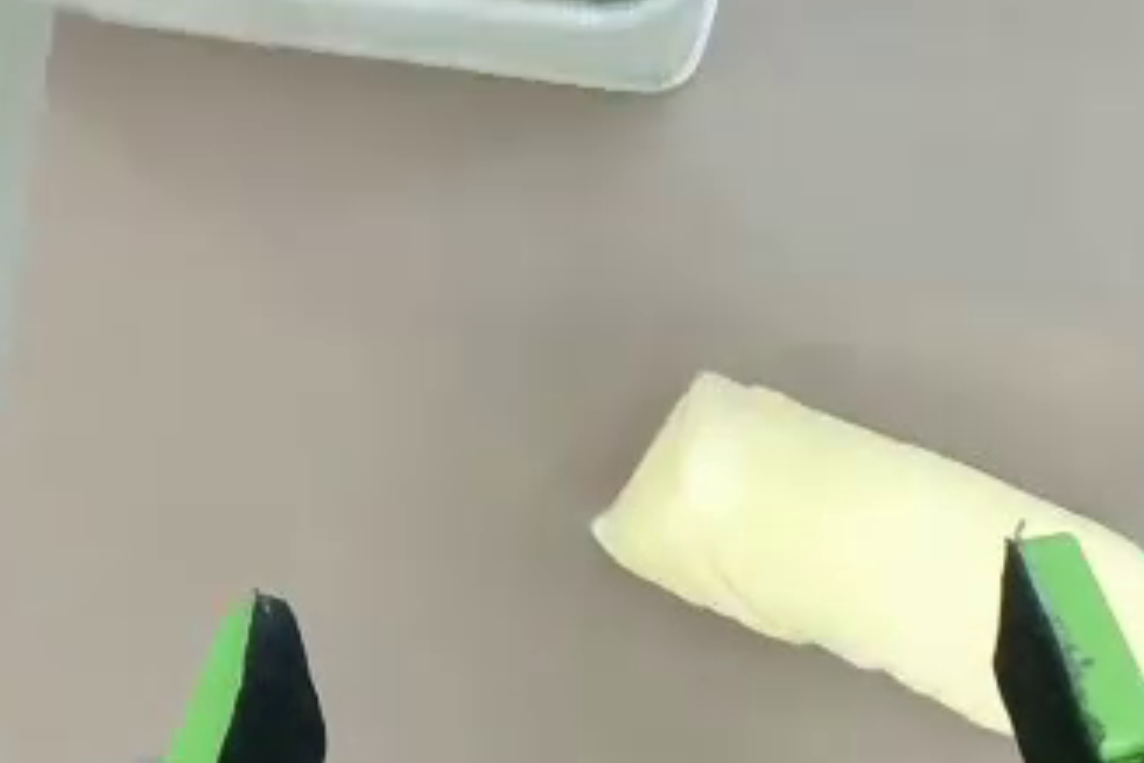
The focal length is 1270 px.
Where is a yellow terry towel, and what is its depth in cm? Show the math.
Location: (827, 537)
Edges: (854, 660), (940, 457)
Size in pixels = √((940 - 854)² + (660 - 457)²) = 220 px
Actual size ≈ 8.1 cm
Distance = focal length × actual size / size in pixels = 1270 × 8.1 / 220 = 46.8 cm
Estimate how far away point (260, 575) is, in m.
0.526
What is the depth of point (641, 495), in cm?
44.8
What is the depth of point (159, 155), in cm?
52.9
